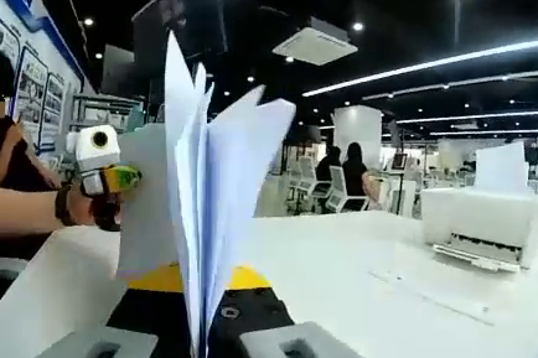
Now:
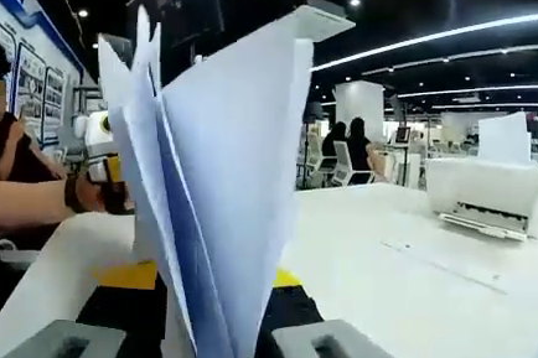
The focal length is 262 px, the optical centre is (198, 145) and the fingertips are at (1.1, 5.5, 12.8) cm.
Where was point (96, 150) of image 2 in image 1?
[88, 164]
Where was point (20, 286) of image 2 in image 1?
[9, 294]
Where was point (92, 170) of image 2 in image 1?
[87, 182]
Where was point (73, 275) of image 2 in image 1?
[63, 287]
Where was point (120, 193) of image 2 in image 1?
[114, 206]
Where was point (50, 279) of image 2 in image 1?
[39, 289]
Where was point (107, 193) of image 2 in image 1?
[98, 207]
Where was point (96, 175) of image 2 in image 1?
[91, 187]
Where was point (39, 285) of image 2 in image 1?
[28, 295]
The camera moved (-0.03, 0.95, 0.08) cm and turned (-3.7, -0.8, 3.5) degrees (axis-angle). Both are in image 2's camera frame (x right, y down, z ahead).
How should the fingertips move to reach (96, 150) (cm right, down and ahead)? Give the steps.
Match in image 1: (88, 164)
Lens distortion: small
With the camera's turn undone = (88, 164) rotated by (3.7, 0.8, -3.5) degrees = (93, 154)
Shift in y = 154 - 150 = 4 px, too small to triangulate
Depth ≈ 34.0 cm
Right of the camera ≈ -14.0 cm
Down from the camera ≈ 0.7 cm
From the fingertips = (right, down, depth) - fingertips = (-14.0, 0.7, 34.0) - (1.1, 5.5, 12.8) = (-15.1, -4.8, 21.2) cm
Is that point where the fingertips would close? no
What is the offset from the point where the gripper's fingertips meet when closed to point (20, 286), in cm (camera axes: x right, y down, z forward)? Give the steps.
Match in image 1: (9, 294)
Lens distortion: too large to triangulate
Depth ≈ 22.3 cm
Right of the camera ≈ -21.2 cm
Down from the camera ≈ 16.9 cm
From the fingertips = (right, down, depth) - fingertips = (-21.2, 16.9, 22.3) - (1.1, 5.5, 12.8) = (-22.3, 11.4, 9.5) cm
Is that point where the fingertips would close? no
